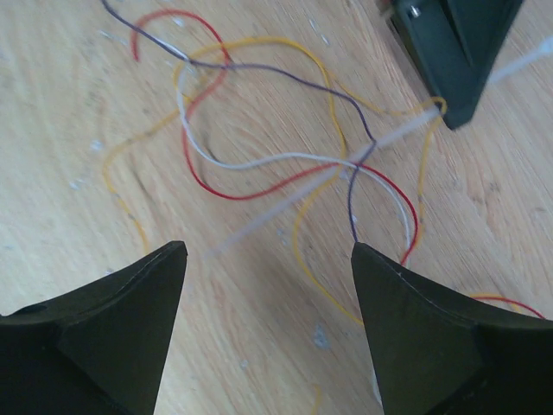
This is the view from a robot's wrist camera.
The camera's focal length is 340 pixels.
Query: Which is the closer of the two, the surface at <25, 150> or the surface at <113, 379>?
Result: The surface at <113, 379>.
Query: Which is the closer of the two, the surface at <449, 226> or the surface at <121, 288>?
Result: The surface at <121, 288>.
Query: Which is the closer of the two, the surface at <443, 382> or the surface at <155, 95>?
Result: The surface at <443, 382>.
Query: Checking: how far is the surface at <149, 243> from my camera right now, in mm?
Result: 217 millimetres.
